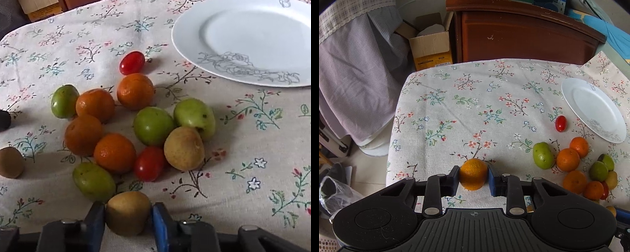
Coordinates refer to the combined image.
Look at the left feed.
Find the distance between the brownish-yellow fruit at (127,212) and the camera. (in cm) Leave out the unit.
13.5
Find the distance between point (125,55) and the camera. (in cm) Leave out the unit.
31.4
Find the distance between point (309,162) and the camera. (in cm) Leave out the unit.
17.7
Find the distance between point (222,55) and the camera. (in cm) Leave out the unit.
27.5
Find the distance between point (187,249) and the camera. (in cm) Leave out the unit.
9.1
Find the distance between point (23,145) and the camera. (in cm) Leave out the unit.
24.1
